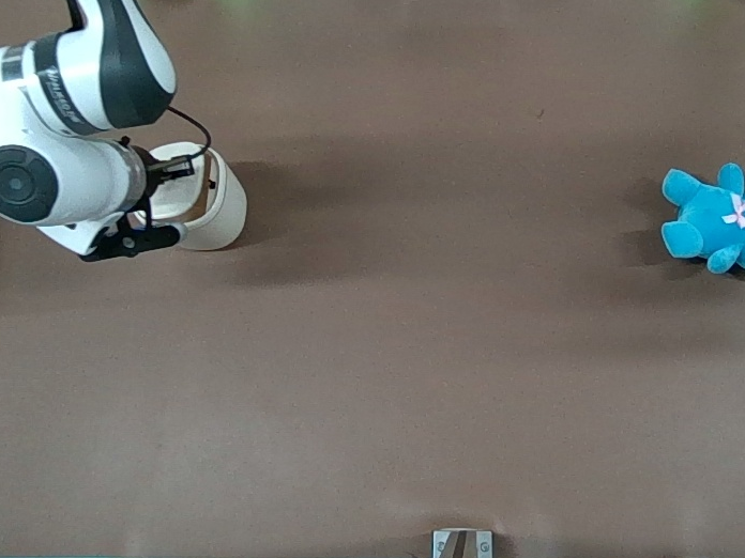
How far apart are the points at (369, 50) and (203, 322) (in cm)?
53.6
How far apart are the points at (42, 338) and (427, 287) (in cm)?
59.3
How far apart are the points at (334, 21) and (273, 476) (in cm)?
76.4
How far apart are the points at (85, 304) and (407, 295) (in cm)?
50.3
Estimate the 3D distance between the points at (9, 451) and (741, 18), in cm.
136.9
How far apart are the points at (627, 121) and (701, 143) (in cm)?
12.6
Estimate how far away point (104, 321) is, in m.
1.09
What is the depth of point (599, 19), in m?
1.26
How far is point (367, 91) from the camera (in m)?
1.22
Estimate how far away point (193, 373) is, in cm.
105.8
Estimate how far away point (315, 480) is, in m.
1.00
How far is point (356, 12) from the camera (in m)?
1.28
